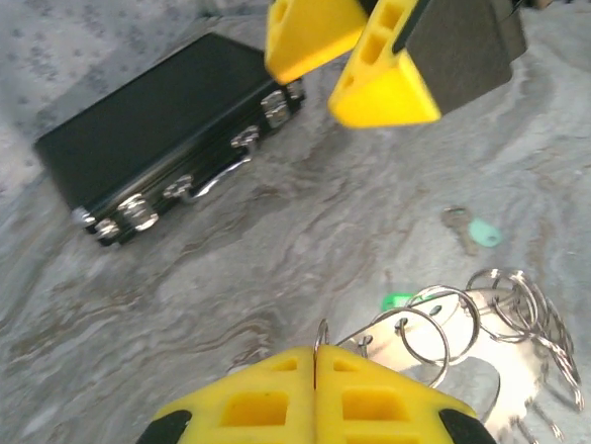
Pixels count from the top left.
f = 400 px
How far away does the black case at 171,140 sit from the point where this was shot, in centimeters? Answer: 43.1 cm.
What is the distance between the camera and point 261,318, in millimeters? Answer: 351 mm.
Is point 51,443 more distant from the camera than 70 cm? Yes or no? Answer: No.
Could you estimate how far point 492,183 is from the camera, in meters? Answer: 0.374 m.
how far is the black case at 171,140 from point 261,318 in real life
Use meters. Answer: 0.217 m.
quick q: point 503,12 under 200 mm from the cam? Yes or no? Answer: Yes.
